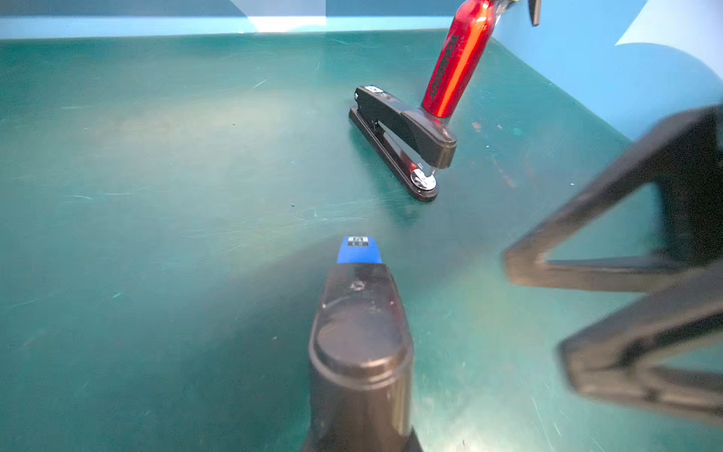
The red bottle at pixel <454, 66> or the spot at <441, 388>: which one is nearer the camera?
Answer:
the spot at <441, 388>
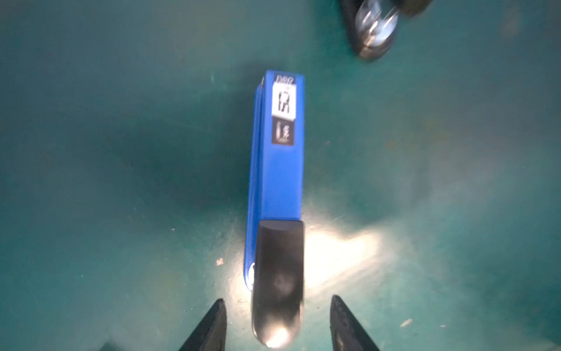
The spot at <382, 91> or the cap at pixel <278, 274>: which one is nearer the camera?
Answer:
the cap at pixel <278, 274>
